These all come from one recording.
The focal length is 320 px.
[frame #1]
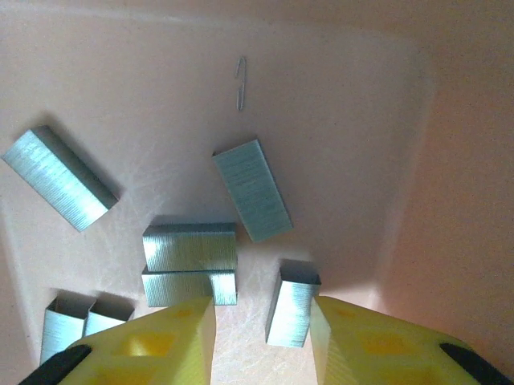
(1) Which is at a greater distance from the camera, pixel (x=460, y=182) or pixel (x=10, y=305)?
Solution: Pixel (x=10, y=305)
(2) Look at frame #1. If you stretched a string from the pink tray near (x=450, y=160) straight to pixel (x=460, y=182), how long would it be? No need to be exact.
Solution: 6mm
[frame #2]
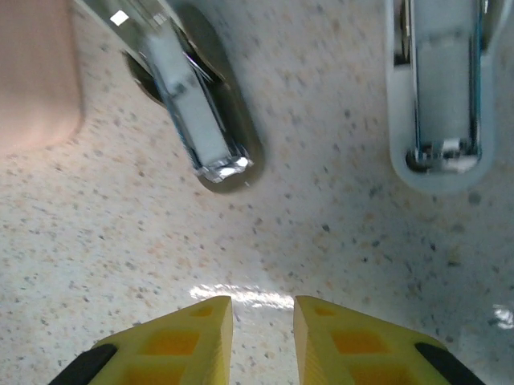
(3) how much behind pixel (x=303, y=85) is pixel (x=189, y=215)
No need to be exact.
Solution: 22mm
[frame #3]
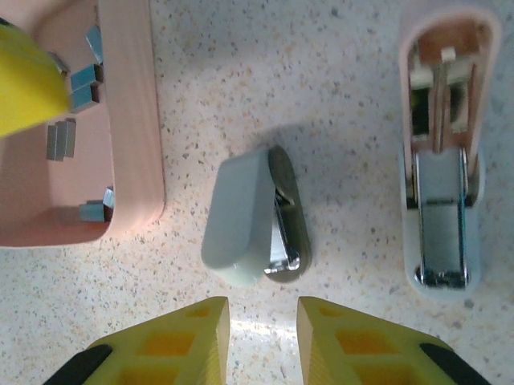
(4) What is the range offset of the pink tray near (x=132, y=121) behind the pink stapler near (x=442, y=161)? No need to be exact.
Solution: 58mm
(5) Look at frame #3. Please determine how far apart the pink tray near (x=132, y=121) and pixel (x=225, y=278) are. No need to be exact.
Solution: 109mm
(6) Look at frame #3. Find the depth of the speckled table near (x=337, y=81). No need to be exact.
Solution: 150mm
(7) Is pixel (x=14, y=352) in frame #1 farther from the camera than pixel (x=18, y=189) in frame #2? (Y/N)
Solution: N
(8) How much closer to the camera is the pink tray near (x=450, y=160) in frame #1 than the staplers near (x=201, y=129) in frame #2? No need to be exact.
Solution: 30mm
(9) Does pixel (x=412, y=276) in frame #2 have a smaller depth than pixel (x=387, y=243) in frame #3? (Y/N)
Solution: Y
